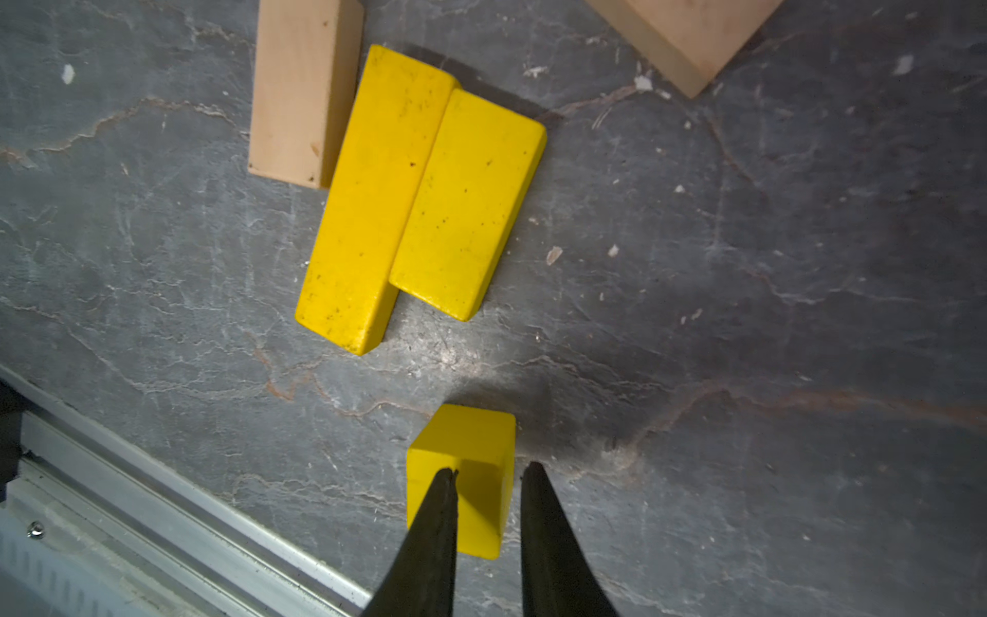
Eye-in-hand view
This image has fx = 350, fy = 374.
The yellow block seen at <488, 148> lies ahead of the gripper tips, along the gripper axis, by 4.8 centimetres.
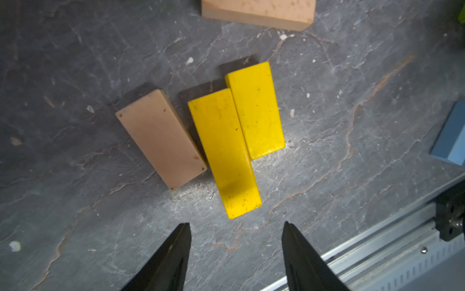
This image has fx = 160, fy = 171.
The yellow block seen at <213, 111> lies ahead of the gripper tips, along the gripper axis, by 4.1 centimetres.
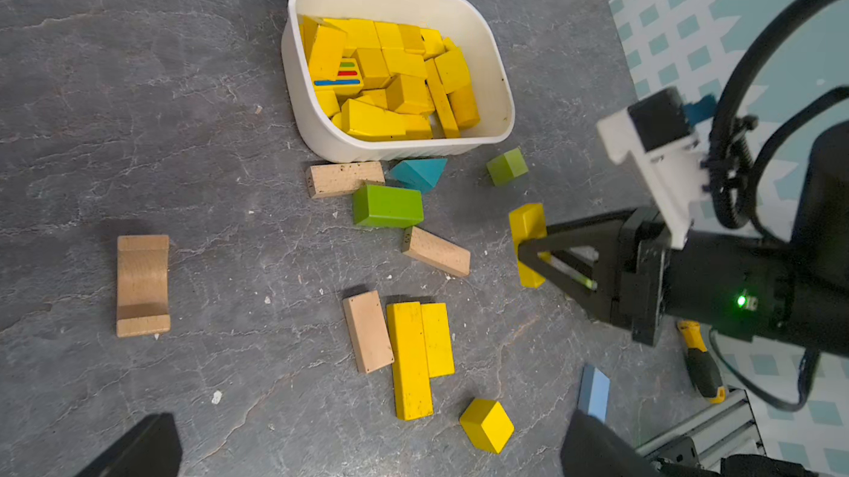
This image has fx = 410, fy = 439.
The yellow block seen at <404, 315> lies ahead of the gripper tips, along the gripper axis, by 22.0 centimetres.
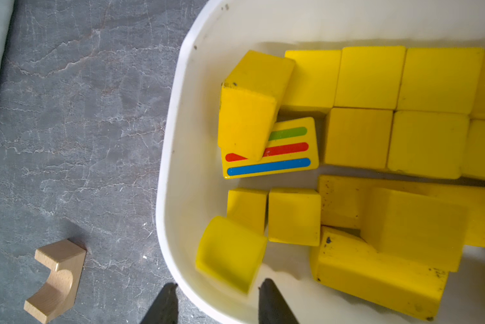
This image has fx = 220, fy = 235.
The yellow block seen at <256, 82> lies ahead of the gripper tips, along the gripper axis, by 5.7 centimetres.
